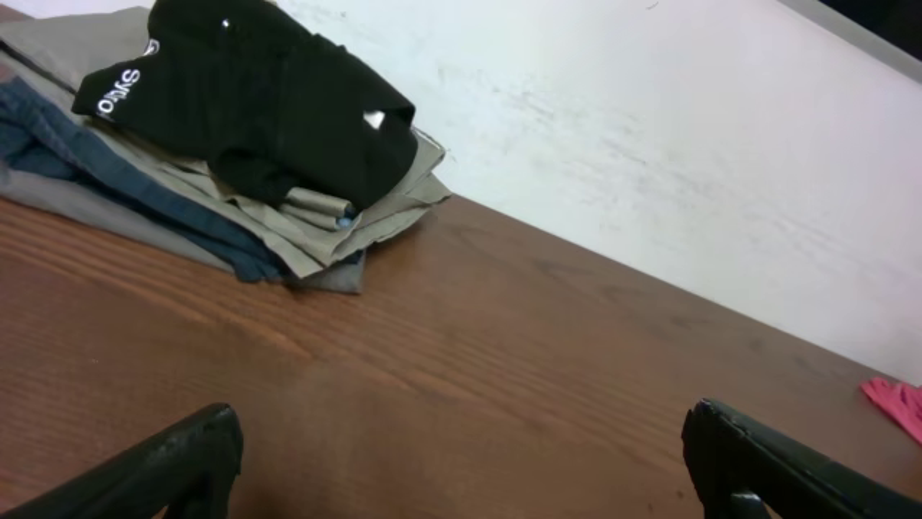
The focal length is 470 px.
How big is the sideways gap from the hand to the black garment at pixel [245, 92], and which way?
15.4 cm to the left
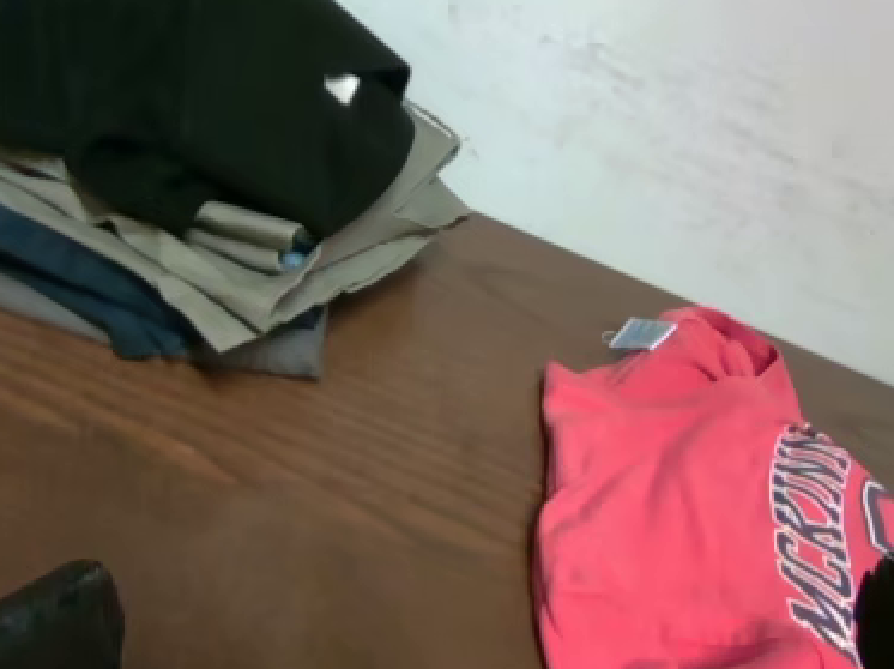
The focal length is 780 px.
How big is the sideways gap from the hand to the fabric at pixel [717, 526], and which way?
11.4 cm to the right
